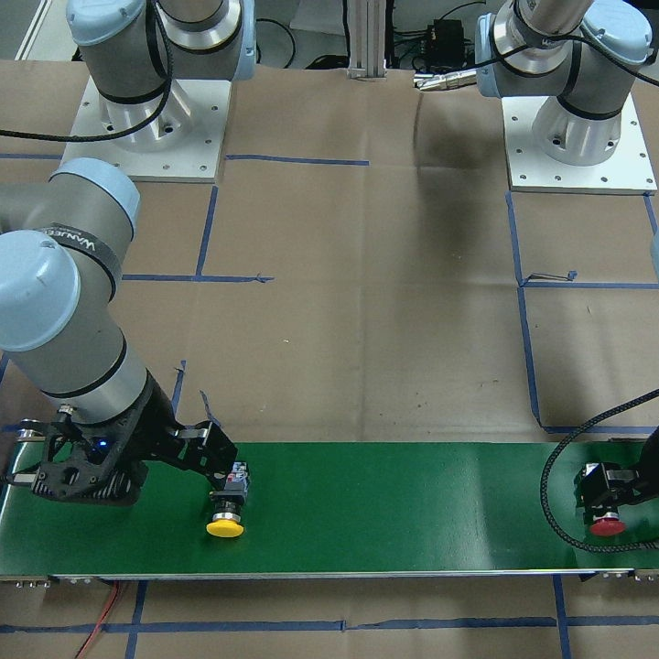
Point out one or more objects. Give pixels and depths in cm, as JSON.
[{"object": "aluminium frame post", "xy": [367, 19], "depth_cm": 108.9}]
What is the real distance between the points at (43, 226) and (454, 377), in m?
0.556
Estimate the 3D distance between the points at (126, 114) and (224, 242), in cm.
25.8
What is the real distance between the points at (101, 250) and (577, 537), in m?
0.577
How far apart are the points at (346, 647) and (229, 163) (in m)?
0.774
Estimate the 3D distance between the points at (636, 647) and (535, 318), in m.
0.452
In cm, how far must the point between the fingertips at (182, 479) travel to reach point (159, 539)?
8.5
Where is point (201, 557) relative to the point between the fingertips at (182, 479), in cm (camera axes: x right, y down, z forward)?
1.6, 8.9, 1.4
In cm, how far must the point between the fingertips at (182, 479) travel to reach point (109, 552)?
11.8
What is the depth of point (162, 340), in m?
0.905
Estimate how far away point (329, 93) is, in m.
1.173
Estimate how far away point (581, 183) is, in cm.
108.3
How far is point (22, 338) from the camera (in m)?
0.441
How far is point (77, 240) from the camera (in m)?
0.488
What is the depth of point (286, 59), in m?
2.261
